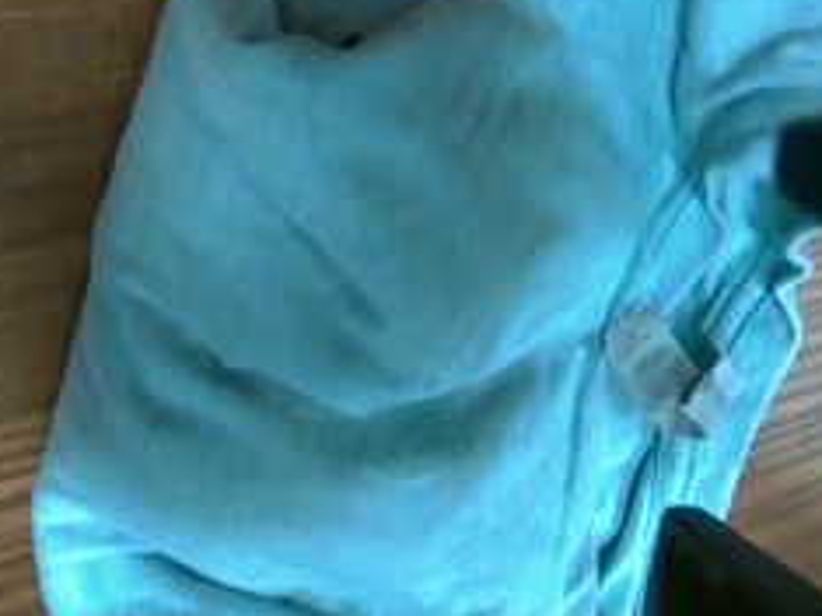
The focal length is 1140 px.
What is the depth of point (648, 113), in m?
0.26
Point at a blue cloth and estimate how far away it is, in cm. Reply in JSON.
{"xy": [515, 12], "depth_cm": 23.4}
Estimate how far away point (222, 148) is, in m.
0.21
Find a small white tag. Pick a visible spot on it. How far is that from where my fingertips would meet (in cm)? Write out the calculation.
Where the fingertips would meet: at (247, 564), depth ≈ 9.5 cm
Small white tag: at (687, 397), depth ≈ 26.7 cm
Forward = object depth - fingertip depth = 26.7 - 9.5 = 17.2 cm
Right of the fingertips ≈ 10.2 cm
Down from the fingertips ≈ 2.2 cm
Total distance = sqrt(forward^2 + right^2 + down^2) = sqrt(17.2^2 + 10.2^2 + 2.2^2) = 20.1 cm
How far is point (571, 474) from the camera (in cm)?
27.1
